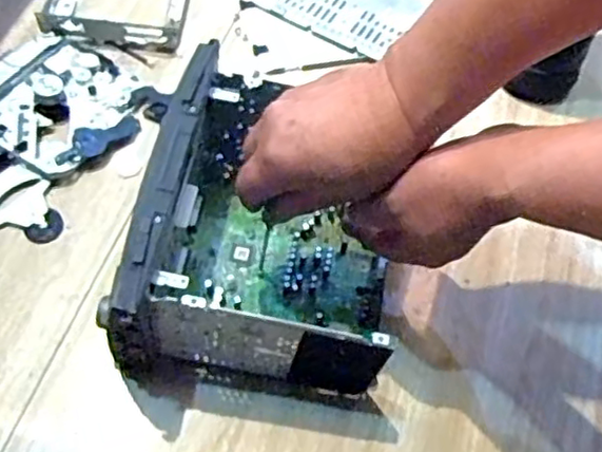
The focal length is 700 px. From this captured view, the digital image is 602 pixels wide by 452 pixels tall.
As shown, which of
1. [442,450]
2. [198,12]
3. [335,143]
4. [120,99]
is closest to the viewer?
[335,143]

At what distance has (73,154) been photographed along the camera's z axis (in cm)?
58.3

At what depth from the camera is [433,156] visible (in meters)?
0.381

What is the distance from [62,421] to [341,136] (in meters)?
0.284

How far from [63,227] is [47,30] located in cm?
20.4

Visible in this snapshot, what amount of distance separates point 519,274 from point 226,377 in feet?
0.828

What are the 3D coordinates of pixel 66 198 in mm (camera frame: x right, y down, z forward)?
(-189, -23, 571)

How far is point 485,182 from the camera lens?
14.23 inches

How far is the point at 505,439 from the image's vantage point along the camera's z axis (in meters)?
0.502

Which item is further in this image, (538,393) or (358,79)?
(538,393)

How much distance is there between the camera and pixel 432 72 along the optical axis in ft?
1.157

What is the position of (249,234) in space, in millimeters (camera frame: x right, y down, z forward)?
(-40, 7, 548)

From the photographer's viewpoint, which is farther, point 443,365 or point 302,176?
point 443,365

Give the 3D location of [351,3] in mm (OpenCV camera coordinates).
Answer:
(51, -222, 700)

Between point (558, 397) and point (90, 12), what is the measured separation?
0.544 m

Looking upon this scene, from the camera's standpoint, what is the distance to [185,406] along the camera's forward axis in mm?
498

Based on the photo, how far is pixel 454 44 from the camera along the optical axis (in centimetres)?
34.2

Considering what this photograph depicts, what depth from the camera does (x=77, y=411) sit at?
0.492 metres

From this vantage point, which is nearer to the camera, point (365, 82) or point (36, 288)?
point (365, 82)

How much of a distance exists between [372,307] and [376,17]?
31.1cm

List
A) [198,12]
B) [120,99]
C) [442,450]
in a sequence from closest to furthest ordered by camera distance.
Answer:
[442,450]
[120,99]
[198,12]

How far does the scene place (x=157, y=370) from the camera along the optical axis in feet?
1.651

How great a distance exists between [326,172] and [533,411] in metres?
0.262
